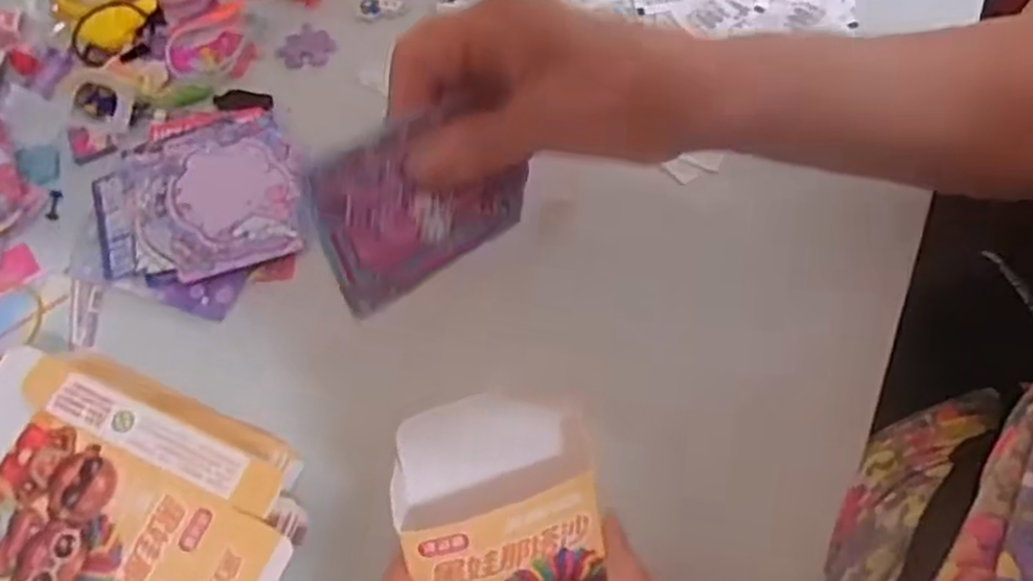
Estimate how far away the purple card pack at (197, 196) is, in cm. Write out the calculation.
Opposite edges: (92, 196), (299, 196)
True span ≈ 10.5 cm
Apparent span = 299 - 92 = 207 px
Focal length ≈ 790 px
Depth = focal length * true span / apparent span = 790 * 10.5 / 207 = 40.1 cm
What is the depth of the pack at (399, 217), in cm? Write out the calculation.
Opposite edges: (331, 269), (527, 160)
True span ≈ 8.5 cm
Apparent span = sqrt((527 - 331)^2 + (269 - 160)^2) = 224 px
Depth = focal length * true span / apparent span = 790 * 8.5 / 224 = 30.0 cm
